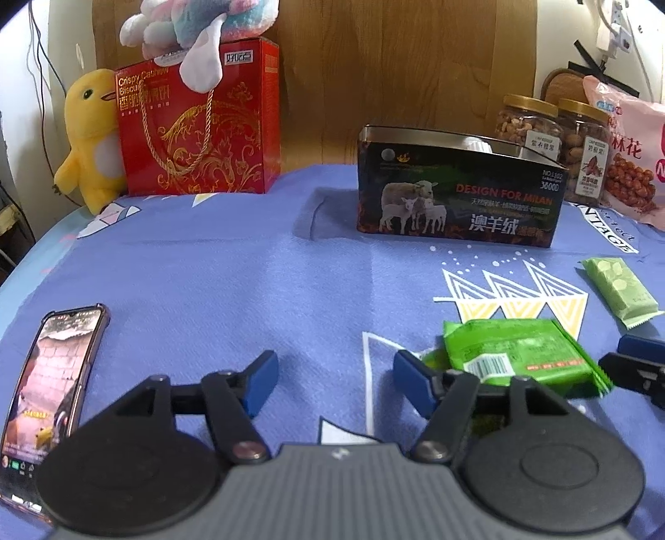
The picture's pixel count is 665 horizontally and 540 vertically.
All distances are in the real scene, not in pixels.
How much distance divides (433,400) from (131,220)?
36.0cm

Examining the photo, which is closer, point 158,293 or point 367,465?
point 367,465

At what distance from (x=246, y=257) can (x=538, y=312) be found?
22.7 cm

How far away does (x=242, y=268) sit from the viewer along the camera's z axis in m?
0.226

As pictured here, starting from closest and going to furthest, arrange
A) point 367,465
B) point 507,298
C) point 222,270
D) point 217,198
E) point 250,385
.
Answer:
point 367,465
point 250,385
point 507,298
point 222,270
point 217,198

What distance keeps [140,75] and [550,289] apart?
0.495 metres

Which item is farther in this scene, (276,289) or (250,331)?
(276,289)

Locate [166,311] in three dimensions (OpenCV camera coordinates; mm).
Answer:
(-121, 19, 190)

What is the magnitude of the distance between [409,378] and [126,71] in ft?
1.471

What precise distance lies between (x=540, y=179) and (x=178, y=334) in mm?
312

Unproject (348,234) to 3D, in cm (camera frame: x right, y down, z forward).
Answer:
(0.7, -4.4, 26.7)

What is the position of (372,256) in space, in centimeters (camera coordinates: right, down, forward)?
(2.5, -2.2, 23.8)

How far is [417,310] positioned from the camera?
7.62 inches

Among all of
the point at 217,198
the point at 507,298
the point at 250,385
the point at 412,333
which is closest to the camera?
the point at 250,385

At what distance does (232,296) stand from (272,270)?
0.123 feet

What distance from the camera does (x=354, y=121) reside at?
1.395 feet

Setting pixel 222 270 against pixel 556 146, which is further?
pixel 556 146

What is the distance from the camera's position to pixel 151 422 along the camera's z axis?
0.203 feet

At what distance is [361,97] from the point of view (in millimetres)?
401

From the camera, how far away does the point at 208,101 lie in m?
0.287

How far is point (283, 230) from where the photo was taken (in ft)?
0.887

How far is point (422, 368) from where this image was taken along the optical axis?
0.378 ft

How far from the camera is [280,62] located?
0.364m
